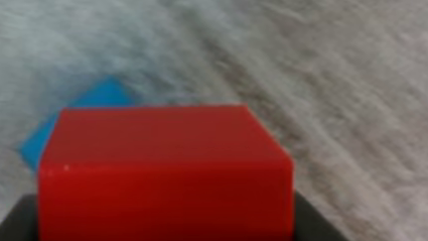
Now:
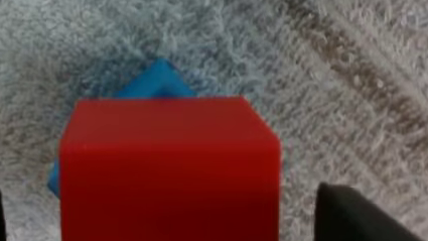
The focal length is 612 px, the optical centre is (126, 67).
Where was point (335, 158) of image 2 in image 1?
hidden
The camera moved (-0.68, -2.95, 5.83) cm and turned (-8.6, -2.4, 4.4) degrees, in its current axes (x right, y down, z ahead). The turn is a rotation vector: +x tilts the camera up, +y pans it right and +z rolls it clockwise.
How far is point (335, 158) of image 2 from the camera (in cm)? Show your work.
Match in image 1: hidden, so can't triangulate
Estimated depth ≈ 18.4 cm
